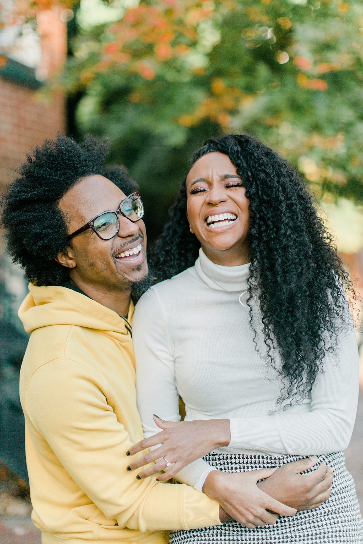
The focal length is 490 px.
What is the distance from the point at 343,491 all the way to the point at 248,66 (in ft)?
15.8

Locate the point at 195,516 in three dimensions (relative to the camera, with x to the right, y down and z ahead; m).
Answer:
(0.06, 1.02, 2.03)

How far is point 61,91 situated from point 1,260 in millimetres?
2321

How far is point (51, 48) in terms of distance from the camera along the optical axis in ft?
23.8

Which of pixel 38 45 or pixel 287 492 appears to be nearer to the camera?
pixel 287 492

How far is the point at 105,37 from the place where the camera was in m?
5.79

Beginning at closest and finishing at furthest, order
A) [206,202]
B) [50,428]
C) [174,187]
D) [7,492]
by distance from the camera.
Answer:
1. [50,428]
2. [206,202]
3. [7,492]
4. [174,187]

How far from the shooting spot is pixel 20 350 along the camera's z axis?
204 inches

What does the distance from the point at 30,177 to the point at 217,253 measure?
100 cm

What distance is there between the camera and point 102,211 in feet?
7.76

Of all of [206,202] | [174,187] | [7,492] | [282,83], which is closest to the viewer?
[206,202]

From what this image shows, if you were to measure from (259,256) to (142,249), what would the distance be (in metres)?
0.60

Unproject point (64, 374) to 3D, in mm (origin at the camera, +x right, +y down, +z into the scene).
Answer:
(-470, 411, 1967)

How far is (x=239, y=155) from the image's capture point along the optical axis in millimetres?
2356

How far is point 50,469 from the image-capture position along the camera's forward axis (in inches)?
84.2

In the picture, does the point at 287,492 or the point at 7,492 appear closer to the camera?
the point at 287,492

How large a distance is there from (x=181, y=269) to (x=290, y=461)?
3.77 feet

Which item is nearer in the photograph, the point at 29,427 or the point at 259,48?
the point at 29,427

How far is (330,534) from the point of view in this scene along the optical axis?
6.71ft

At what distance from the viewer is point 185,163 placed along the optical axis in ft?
22.2

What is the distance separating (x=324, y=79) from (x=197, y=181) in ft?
11.8

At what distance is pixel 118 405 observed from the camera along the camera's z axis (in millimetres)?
2148

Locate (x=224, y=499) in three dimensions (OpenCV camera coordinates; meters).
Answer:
(0.18, 0.94, 2.02)
